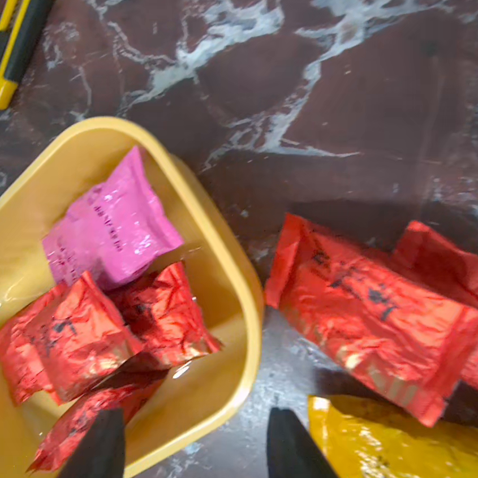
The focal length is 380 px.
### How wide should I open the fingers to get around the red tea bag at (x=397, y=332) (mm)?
approximately 52 mm

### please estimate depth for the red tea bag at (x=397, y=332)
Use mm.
approximately 177 mm

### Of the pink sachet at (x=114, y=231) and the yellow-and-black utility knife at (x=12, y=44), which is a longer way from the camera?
the yellow-and-black utility knife

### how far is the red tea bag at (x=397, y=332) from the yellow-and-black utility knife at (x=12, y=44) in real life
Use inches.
approximately 12.2 in

